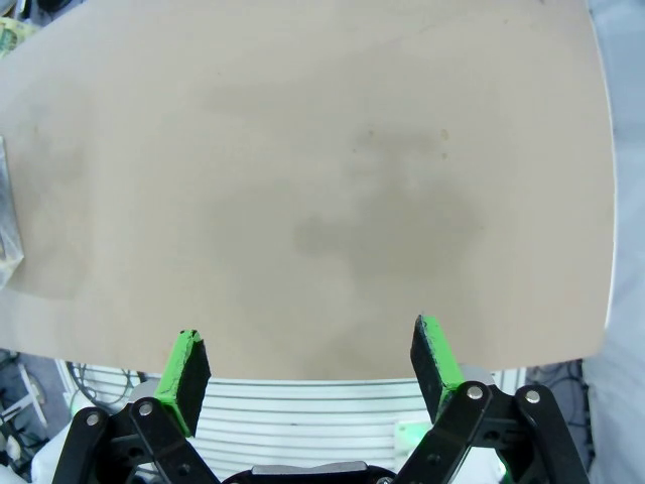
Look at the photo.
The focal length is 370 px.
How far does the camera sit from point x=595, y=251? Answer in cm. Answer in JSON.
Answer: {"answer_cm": 37.2}
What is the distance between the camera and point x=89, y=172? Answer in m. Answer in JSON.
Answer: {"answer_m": 0.448}
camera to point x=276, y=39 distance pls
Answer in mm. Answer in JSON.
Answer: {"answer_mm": 373}
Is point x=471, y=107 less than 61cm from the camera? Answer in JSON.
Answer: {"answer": true}
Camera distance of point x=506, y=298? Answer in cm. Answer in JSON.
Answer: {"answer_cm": 40.4}
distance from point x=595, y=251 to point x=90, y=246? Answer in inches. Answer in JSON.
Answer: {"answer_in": 27.5}
